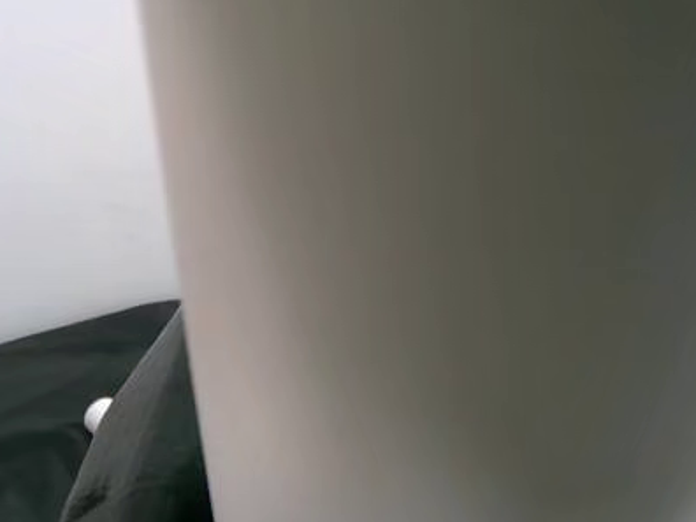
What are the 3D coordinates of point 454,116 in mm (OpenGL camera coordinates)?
(7, 9, -46)

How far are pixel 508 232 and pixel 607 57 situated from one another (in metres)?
0.013

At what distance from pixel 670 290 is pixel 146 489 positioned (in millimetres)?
48

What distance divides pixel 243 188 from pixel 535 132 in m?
0.022

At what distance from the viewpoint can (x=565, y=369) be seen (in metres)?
0.052

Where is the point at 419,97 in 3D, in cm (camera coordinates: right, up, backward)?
(0.5, 1.1, -4.6)

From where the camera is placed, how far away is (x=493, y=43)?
0.044 meters

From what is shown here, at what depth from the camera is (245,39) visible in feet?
0.158

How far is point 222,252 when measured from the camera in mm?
61

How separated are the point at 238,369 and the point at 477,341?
0.074 feet

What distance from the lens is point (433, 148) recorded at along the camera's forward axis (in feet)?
0.155

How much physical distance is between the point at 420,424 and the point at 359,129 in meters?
0.023

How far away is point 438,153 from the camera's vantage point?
47mm

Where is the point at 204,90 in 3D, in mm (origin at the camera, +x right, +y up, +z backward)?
(-14, 17, -69)

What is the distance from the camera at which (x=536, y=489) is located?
0.056m

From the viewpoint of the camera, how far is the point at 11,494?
40.8 cm

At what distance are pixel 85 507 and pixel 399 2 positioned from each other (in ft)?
0.174

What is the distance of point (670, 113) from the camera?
1.72 inches
